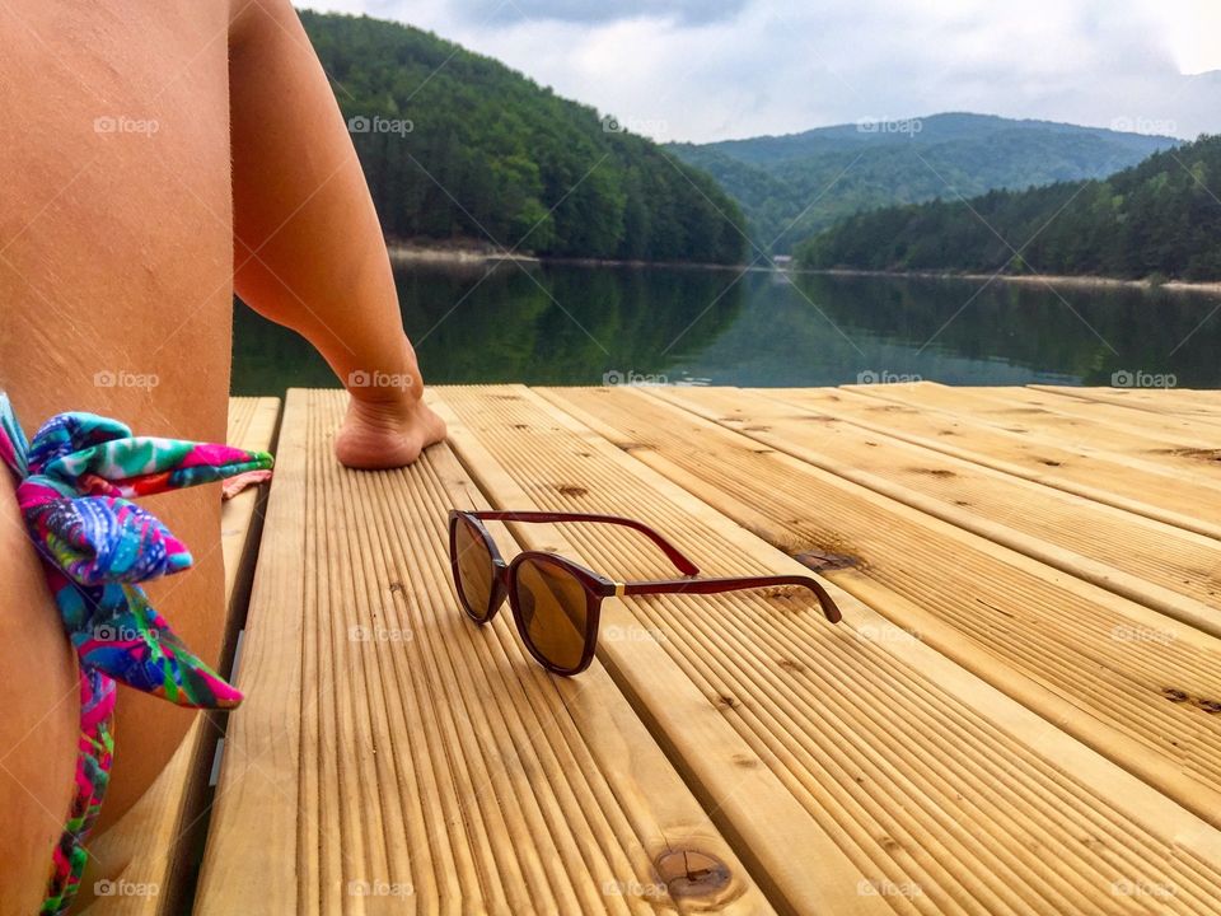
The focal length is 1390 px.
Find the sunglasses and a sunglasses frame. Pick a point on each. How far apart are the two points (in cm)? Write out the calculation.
Sunglasses: at (567, 585), depth ≈ 56.5 cm
Sunglasses frame: at (590, 578), depth ≈ 55.2 cm
Offset in the image plane ≈ 1.0 cm
Depth offset = 56.5 − 55.2 = 1.3 cm
Total distance = √(offset in the image plane² + depth offset²) = √(1.0² + 1.3²) = 1.6 cm
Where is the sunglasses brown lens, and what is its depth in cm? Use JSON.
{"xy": [552, 612], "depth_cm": 57.4}
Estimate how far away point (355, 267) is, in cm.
73.8
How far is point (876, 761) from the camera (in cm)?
52.1
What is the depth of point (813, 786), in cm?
50.6
